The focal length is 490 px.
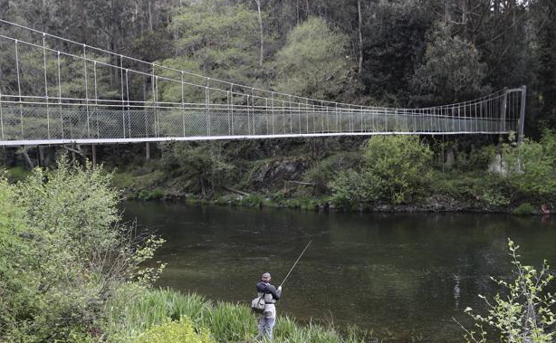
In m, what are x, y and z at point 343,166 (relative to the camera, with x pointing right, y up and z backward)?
(3.56, 0.24, -26.57)

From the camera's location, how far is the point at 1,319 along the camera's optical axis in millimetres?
5869

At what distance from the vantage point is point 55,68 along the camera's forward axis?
2868 centimetres

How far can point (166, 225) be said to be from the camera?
21712 mm

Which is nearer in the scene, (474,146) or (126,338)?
(126,338)

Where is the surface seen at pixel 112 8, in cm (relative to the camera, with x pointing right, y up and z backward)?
(-1259, 1242, -3737)

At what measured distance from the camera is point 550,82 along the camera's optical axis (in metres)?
27.6

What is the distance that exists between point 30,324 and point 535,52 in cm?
2906

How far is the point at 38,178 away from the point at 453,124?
19322mm

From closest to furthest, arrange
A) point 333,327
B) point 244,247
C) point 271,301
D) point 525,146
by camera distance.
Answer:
point 271,301
point 333,327
point 244,247
point 525,146

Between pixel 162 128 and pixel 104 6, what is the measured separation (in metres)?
25.8

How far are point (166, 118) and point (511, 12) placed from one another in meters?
20.7

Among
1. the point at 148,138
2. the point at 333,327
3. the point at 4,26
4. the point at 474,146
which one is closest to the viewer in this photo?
the point at 333,327

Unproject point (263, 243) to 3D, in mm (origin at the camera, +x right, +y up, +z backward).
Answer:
(-512, -2640, -17860)

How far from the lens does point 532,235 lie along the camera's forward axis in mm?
17702

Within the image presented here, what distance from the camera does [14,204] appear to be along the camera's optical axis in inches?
325

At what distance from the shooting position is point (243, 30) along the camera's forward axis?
2855cm

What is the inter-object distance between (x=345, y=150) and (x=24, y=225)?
2245 cm

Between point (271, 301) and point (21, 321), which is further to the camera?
point (271, 301)

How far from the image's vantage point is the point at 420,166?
23878mm

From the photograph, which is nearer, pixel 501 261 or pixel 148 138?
pixel 148 138

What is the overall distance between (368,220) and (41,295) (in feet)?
57.4

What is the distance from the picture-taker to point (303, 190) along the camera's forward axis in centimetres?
2712
